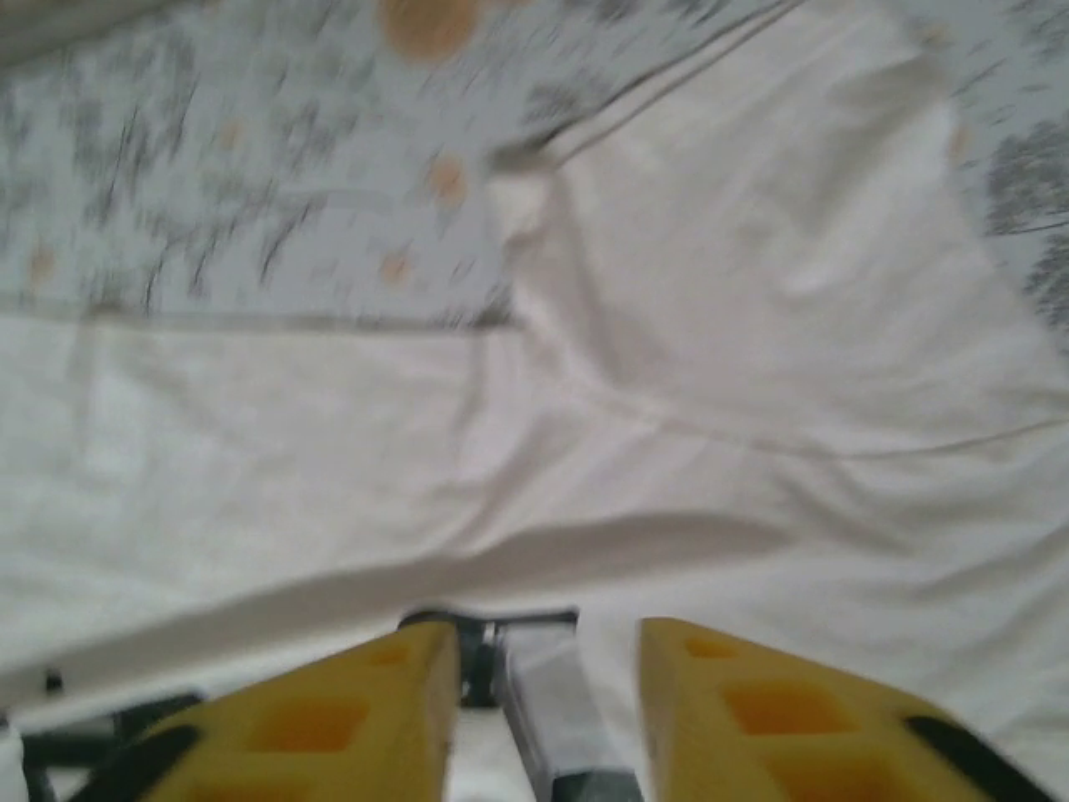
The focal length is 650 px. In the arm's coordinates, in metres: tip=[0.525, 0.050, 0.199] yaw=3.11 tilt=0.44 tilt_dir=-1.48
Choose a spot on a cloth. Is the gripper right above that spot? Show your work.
Cloth: pixel (770, 416)
Spot straight below the gripper: (566, 485)
Gap right in the picture ≈ 0.085 m
Gap up in the picture ≈ 0.028 m
Picture right, in the arm's axes = (cos(yaw), sin(yaw)) = (cos(3.11), sin(3.11)) = (-1.000, 0.032)
Picture up, in the arm's axes = (-sin(yaw), cos(yaw)) = (-0.032, -1.000)
Move = gap right × picture right + gap up × picture up = 0.085 × (-1.000, 0.032) + 0.028 × (-0.032, -1.000) = (-0.086, -0.025) m
Goal = tip + move = (0.525, 0.050) + (-0.086, -0.025) = (0.439, 0.025) m
Distance to move = √((-0.086)² + (-0.025)²) = 0.090 m
Lined up (within 0.02 m)? 0.090 ≥ 0.02, so no
